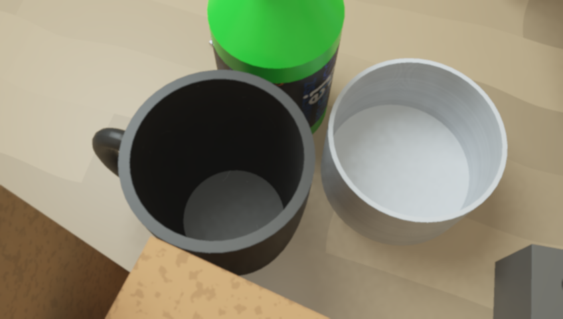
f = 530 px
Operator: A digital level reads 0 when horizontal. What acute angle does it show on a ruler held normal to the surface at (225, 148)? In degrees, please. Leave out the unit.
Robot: 6
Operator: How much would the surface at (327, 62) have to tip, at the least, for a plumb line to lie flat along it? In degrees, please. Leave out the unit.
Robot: 0
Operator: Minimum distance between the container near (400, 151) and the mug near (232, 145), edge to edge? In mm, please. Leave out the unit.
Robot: 17
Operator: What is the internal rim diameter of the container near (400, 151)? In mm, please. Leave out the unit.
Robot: 88
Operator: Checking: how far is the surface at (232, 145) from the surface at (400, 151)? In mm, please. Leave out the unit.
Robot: 106
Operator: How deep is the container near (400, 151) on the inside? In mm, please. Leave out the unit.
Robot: 50
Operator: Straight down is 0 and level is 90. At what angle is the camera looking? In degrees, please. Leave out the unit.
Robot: 21
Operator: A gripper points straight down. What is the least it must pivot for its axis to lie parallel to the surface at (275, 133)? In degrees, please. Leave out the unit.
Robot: 2
